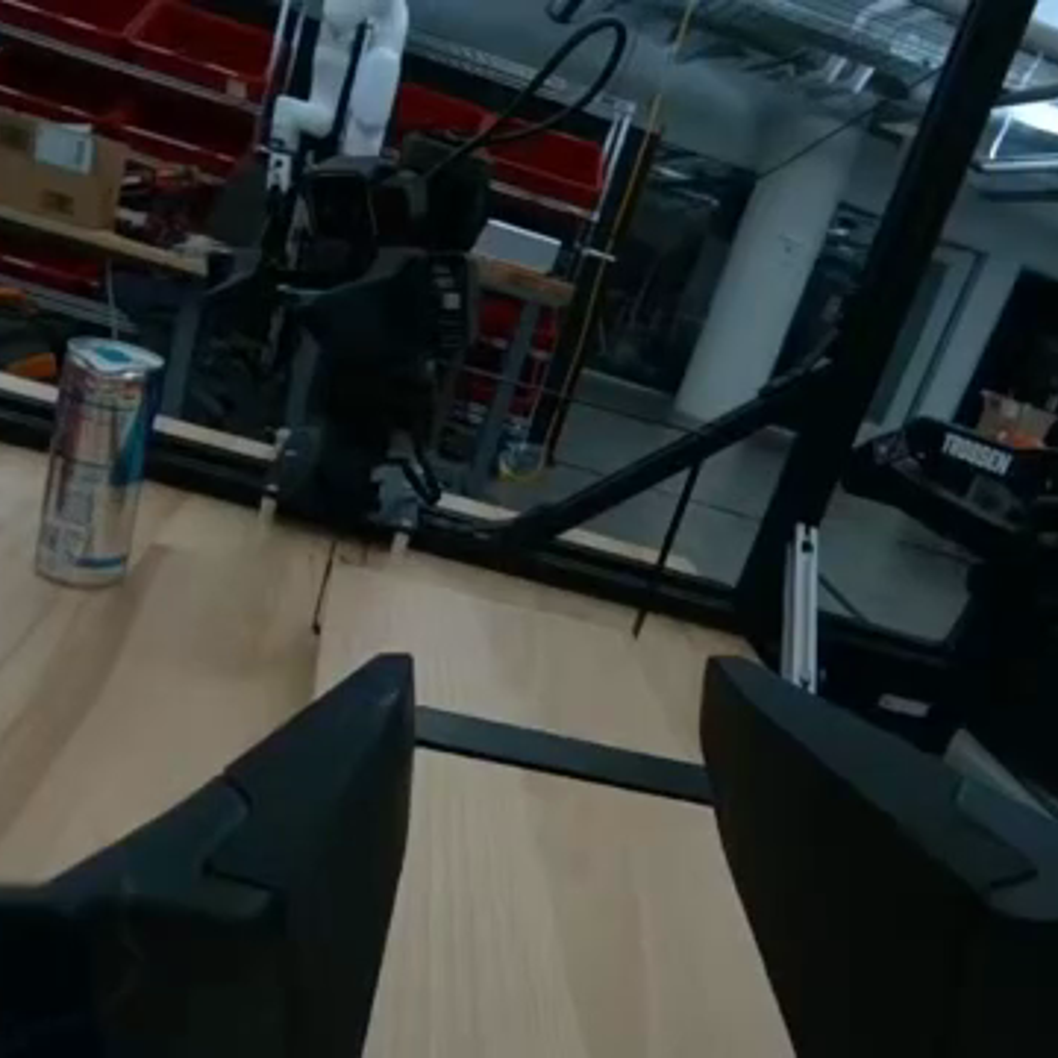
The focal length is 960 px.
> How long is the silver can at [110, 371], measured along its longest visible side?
around 5.6 inches
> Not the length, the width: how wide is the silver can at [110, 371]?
around 2.0 inches
